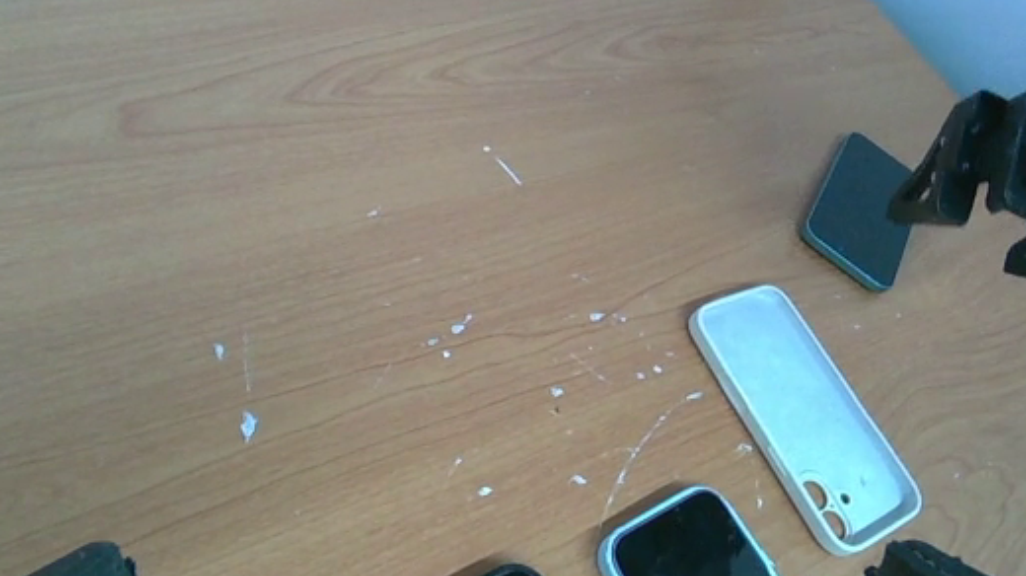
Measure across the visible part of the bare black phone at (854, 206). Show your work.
Real size ≈ 7.3 cm
Edges: (818, 188), (908, 233)
Apparent size = sqrt((908 - 818)^2 + (233 - 188)^2) = 101 px
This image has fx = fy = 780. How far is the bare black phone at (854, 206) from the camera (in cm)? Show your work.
Distance from the camera = focal length * real size / apparent size = 780 * 7.3 / 101 = 56.4 cm
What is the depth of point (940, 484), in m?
0.443
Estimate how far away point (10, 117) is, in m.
0.375
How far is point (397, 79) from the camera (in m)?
0.474
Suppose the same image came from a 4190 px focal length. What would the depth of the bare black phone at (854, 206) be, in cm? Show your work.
Distance from the camera = focal length * real size / apparent size = 4190 * 7.3 / 101 = 302.8 cm
